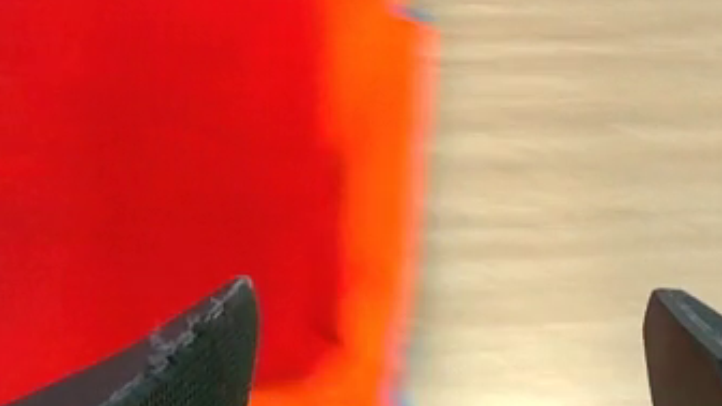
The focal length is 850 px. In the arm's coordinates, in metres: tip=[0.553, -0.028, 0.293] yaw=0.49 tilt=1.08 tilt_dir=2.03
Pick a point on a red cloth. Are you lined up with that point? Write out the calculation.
Red cloth: pixel (56, 127)
Going straight down, the gripper lands at: (423, 343)
Error right in the picture ≈ -0.155 m
Error up in the picture ≈ 0.085 m
Picture right, in the arm's axes = (cos(yaw), sin(yaw)) = (cos(0.49), sin(0.49)) = (0.882, 0.471)
Picture up, in the arm's axes = (-sin(yaw), cos(yaw)) = (-0.471, 0.882)
Move = error right * picture right + error up * picture up = -0.155 * (0.882, 0.471) + 0.085 * (-0.471, 0.882) = (-0.177, 0.002) m
Goal = tip + move = (0.553, -0.028) + (-0.177, 0.002) = (0.376, -0.026) m
Distance to move = sqrt((-0.177)^2 + 0.002^2) = 0.177 m
Lined up (within 0.02 m)? 0.177 >= 0.02, so no
